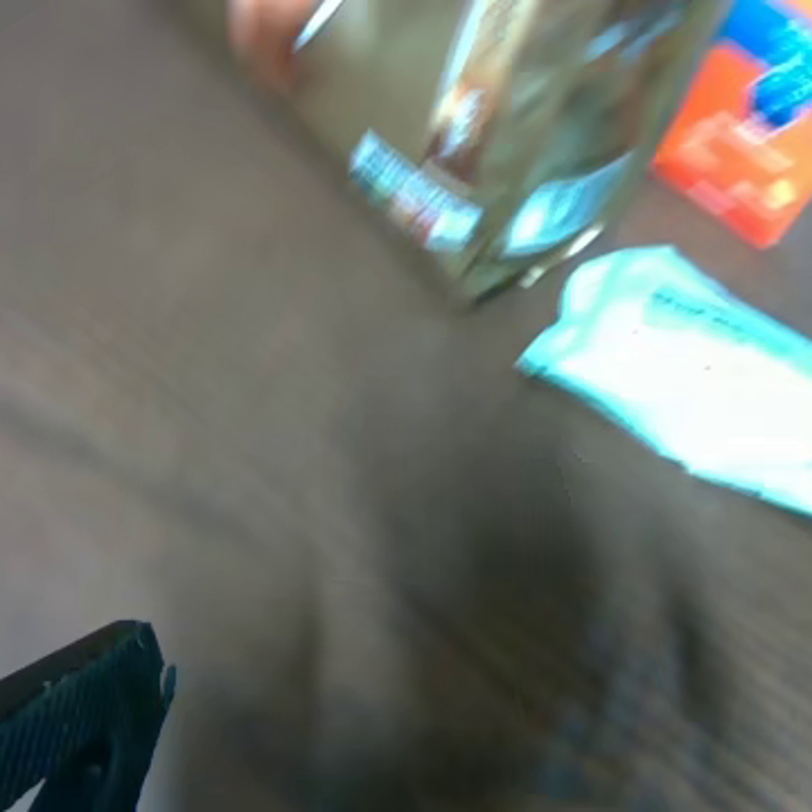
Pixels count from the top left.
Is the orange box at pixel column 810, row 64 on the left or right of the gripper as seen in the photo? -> For the orange box, it's right.
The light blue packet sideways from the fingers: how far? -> Close to 69 millimetres to the right.
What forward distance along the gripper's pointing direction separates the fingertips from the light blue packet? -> Looks like 144 millimetres.
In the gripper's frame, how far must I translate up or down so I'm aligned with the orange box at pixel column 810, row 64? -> Shift 68 millimetres up.
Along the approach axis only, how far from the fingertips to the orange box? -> 233 millimetres in the pointing direction.
